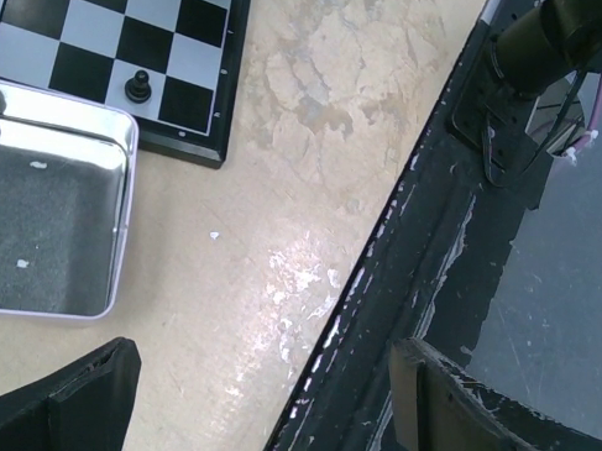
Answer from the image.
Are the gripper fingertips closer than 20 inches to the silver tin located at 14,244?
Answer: yes
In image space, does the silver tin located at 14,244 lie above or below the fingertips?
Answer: above
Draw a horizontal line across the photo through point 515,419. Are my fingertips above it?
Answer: yes
